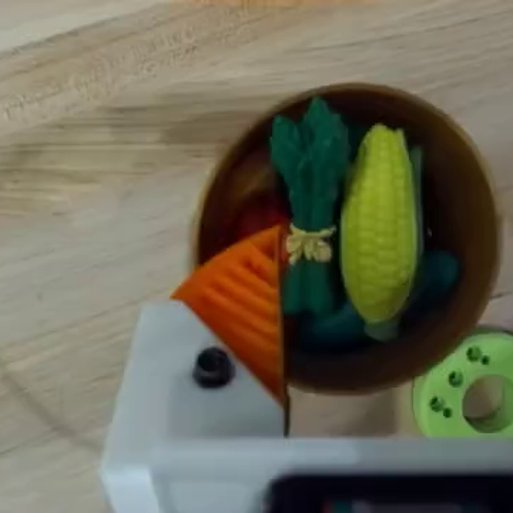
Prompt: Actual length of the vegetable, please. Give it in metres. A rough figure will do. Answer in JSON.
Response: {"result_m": 0.11}

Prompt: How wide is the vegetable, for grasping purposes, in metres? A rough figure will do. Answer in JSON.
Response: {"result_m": 0.04}

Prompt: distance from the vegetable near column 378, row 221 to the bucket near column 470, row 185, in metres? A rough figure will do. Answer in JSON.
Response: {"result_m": 0.06}

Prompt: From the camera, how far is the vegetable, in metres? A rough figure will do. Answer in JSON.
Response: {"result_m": 0.24}

